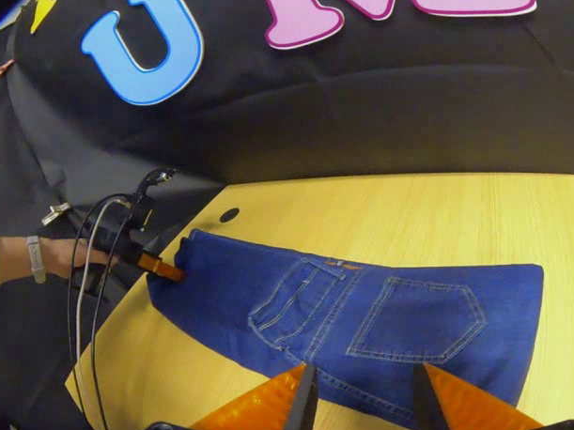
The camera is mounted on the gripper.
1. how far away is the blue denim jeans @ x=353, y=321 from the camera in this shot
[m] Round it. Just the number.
0.29
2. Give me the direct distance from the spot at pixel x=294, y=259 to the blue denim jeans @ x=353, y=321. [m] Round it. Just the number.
0.16
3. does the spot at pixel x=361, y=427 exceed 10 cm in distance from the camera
yes
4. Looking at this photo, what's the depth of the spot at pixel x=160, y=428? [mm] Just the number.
69
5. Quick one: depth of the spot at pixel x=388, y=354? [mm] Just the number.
239
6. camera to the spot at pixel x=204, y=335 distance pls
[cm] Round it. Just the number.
40
